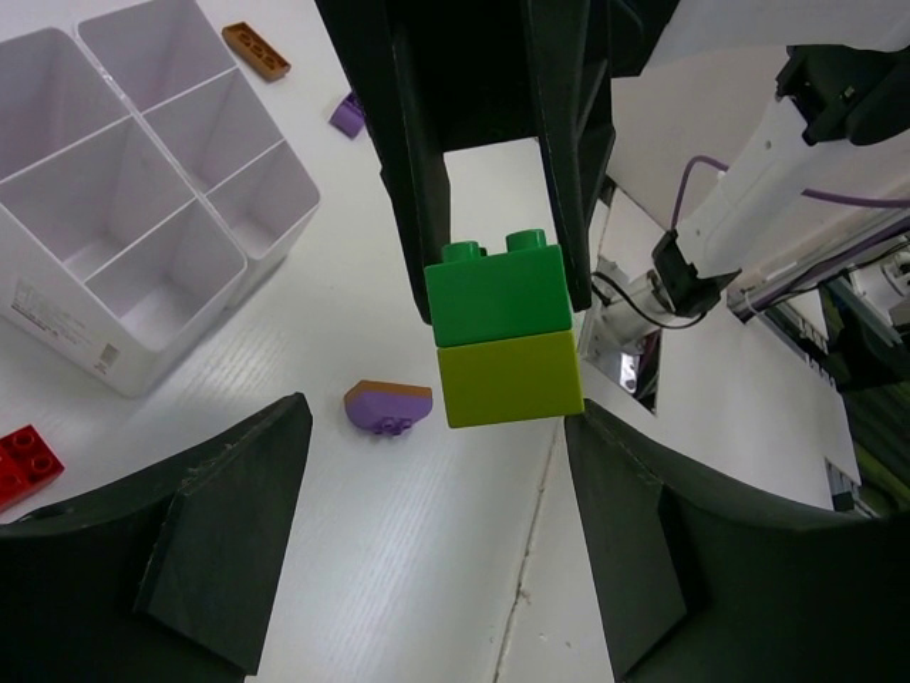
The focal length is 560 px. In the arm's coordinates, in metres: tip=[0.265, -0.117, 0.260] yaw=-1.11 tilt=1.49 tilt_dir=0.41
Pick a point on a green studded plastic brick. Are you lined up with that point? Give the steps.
Green studded plastic brick: at (499, 292)
Where the gripper would land if lowered vertically: (435, 411)
Gap right in the picture ≈ -0.005 m, after correcting for the viewing angle (in raw pixels, the point is right of the landing spot)
Gap up in the picture ≈ 0.010 m
Picture right, in the arm's axes = (cos(yaw), sin(yaw)) = (cos(-1.11), sin(-1.11)) = (0.445, -0.896)
Picture up, in the arm's axes = (-sin(yaw), cos(yaw)) = (0.896, 0.445)
Move = gap right × picture right + gap up × picture up = -0.005 × (0.445, -0.896) + 0.010 × (0.896, 0.445) = (0.007, 0.009) m
Target = tip + move = (0.265, -0.117) + (0.007, 0.009) = (0.272, -0.108) m
Length of the move = √(0.007² + 0.009²) = 0.011 m
Lined up (within 0.02 m)? 0.011 < 0.02, so yes
